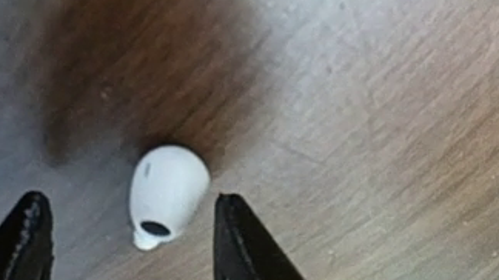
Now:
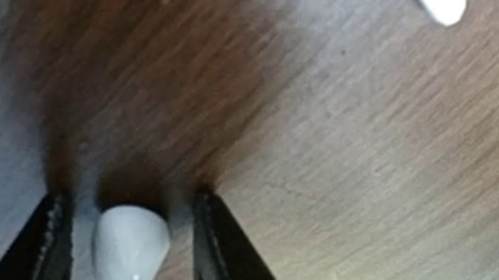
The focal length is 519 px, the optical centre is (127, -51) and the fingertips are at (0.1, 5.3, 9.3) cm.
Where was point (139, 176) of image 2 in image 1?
[154, 126]
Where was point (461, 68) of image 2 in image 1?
[449, 31]
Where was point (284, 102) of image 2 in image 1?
[288, 54]
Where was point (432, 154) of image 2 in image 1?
[425, 121]
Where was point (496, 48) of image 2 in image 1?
[480, 14]
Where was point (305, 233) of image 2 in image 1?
[307, 201]
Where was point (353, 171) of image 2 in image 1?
[352, 133]
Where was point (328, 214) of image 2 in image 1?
[329, 180]
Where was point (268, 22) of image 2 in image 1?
out of view
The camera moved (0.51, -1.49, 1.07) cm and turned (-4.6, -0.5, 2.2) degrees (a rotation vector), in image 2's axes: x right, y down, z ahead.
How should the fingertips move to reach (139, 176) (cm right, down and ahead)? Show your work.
Same point in image 1: (154, 126)
Lens distortion: too large to triangulate
Depth by eye ≈ 8.8 cm
Right of the camera ≈ 0.2 cm
Down from the camera ≈ 4.1 cm
From the fingertips = (right, down, depth) − fingertips = (0.2, 4.1, 8.8) − (0.1, 5.3, 9.3) = (0.1, -1.2, -0.5) cm
Is that point where the fingertips would close? maybe
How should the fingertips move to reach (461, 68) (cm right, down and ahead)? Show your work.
Same point in image 1: (449, 31)
Lens distortion: too large to triangulate
Depth by eye ≈ 7.9 cm
Right of the camera ≈ 6.1 cm
Down from the camera ≈ 2.2 cm
From the fingertips = (right, down, depth) − fingertips = (6.1, 2.2, 7.9) − (0.1, 5.3, 9.3) = (6.0, -3.1, -1.4) cm
Is that point where the fingertips would close? no
